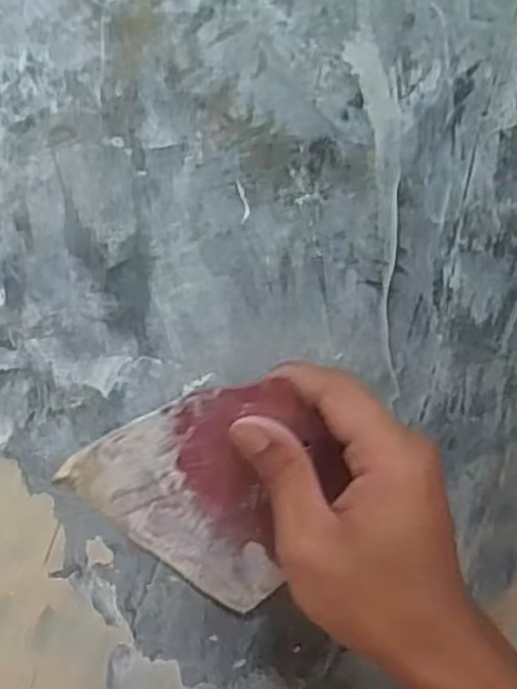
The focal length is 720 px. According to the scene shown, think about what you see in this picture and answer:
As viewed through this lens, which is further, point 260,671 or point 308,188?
point 260,671

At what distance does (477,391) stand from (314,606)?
6.77 inches

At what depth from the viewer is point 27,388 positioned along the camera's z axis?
11.75 inches

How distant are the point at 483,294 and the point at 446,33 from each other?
0.12 metres

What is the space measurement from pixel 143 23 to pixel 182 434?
15.6 centimetres

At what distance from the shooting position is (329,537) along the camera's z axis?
27.3 cm

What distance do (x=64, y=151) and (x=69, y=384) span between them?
0.296 ft

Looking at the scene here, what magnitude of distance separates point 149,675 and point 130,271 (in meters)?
0.20

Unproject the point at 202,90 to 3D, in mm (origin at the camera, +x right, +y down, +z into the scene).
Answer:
(-23, -97, 308)

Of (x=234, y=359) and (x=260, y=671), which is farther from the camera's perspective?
(x=260, y=671)

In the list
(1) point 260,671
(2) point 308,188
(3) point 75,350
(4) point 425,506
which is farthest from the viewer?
(1) point 260,671

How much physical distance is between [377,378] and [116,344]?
0.443 feet

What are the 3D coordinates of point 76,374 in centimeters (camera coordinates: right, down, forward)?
(-7.7, 1.4, 30.6)

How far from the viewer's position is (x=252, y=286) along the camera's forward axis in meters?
0.33

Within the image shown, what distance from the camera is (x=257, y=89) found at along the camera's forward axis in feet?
1.04

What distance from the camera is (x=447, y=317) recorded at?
1.240 feet

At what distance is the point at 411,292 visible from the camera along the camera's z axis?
0.37m

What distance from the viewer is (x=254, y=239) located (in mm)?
328

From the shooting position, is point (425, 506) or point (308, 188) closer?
point (425, 506)

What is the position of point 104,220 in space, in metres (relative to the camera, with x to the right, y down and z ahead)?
(-0.062, -0.047, 0.300)

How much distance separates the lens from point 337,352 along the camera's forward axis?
14.05 inches

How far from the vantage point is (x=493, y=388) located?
40.2cm

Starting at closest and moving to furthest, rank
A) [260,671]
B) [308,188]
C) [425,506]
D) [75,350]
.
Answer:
[425,506]
[75,350]
[308,188]
[260,671]
